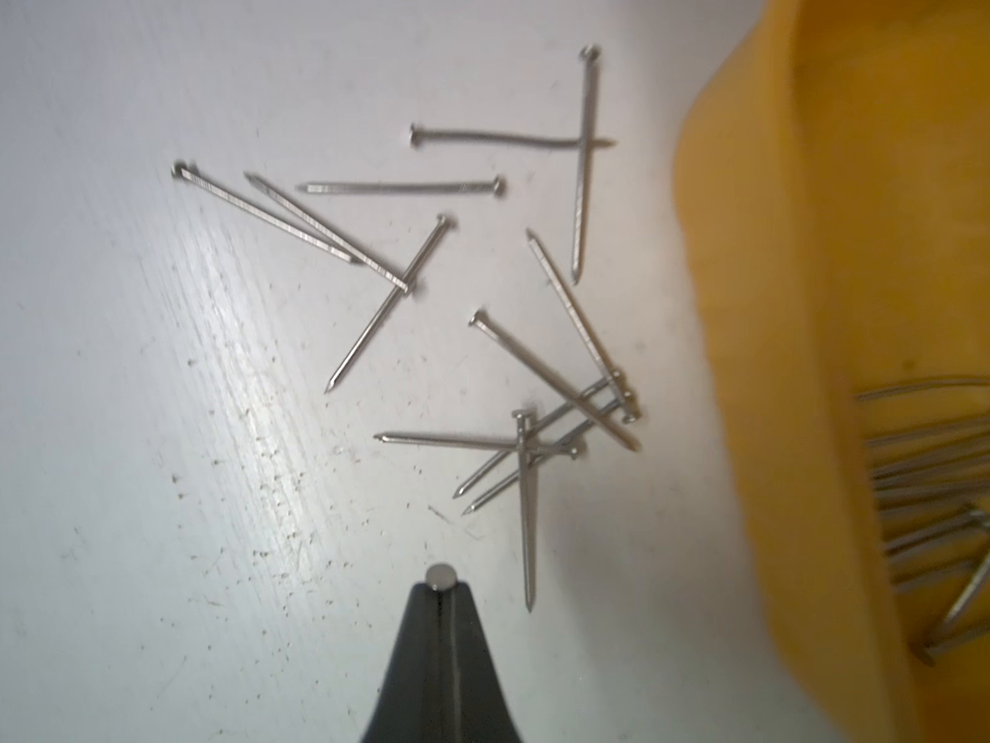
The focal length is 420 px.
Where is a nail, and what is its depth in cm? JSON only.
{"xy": [187, 174], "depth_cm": 15.2}
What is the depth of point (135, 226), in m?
0.154
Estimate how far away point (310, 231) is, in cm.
15.3
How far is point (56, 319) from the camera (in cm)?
15.7
